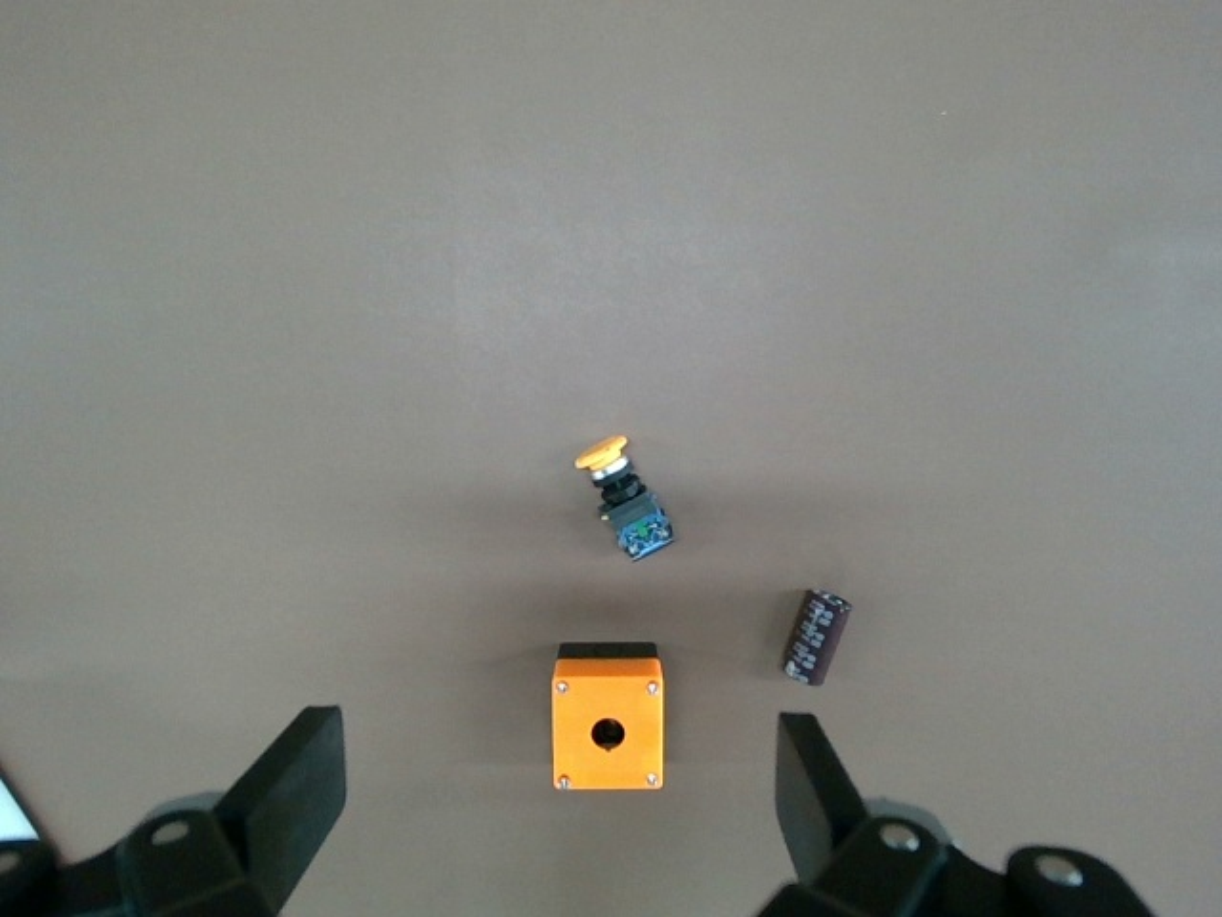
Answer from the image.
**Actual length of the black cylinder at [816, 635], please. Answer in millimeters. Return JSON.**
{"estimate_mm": 66}

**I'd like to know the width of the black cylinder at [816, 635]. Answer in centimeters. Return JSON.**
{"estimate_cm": 3.1}

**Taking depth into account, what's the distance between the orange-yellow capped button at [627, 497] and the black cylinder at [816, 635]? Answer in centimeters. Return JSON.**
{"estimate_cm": 16.3}

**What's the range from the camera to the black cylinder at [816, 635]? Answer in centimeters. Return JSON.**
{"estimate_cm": 51.0}

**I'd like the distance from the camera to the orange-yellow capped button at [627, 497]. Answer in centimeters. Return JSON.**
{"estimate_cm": 49.8}

